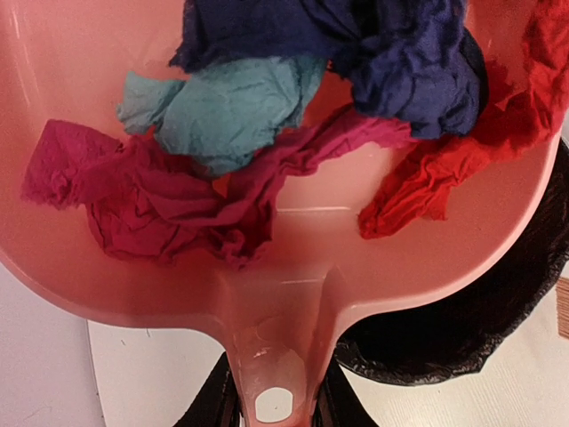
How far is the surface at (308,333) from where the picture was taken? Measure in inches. 2.7
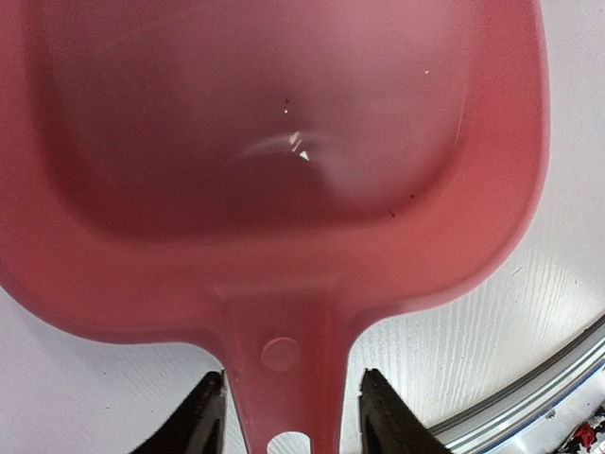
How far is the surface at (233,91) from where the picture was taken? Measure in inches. 2.8
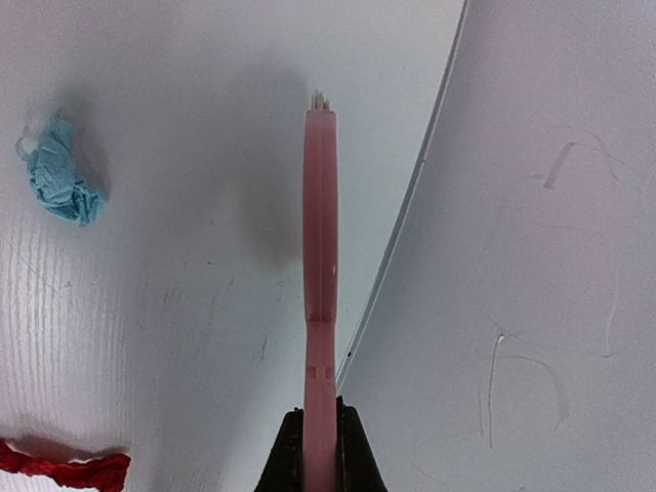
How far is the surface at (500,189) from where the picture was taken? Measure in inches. 10.2
